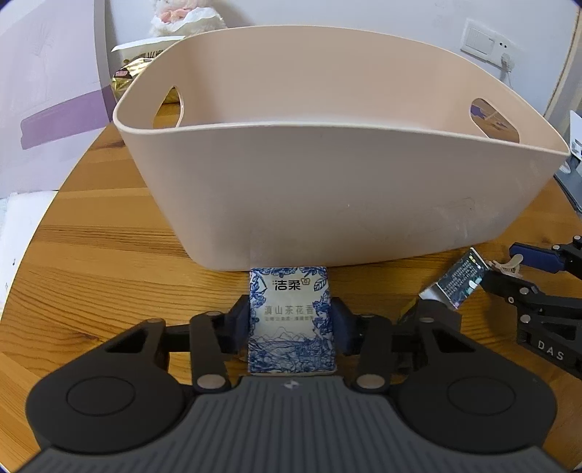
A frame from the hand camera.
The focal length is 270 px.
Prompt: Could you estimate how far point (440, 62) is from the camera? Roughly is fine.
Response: about 9 in

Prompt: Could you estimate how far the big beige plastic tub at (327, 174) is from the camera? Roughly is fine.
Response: about 4 in

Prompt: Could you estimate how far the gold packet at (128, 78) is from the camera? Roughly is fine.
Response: about 12 in

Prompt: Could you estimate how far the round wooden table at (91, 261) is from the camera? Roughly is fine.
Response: about 7 in

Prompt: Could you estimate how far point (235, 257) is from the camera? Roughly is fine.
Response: about 6 in

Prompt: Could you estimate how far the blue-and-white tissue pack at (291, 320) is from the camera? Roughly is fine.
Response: about 5 in

